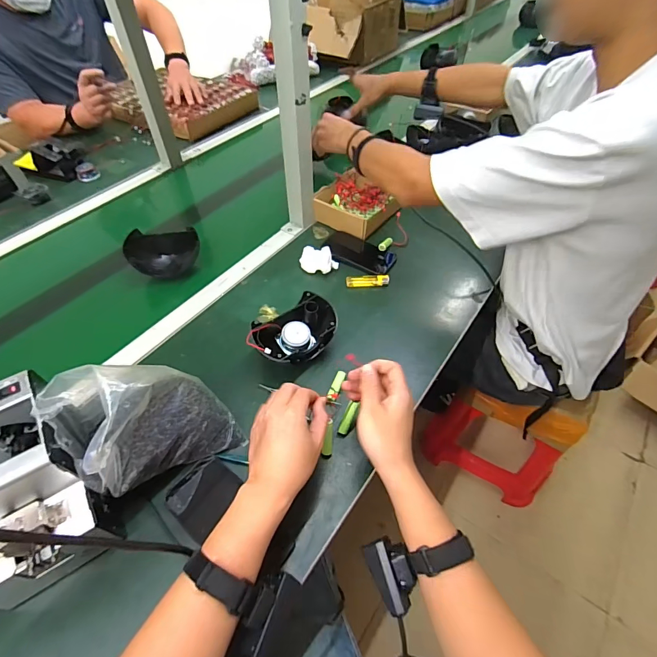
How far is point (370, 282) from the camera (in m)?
0.714
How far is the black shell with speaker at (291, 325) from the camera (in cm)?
59.6
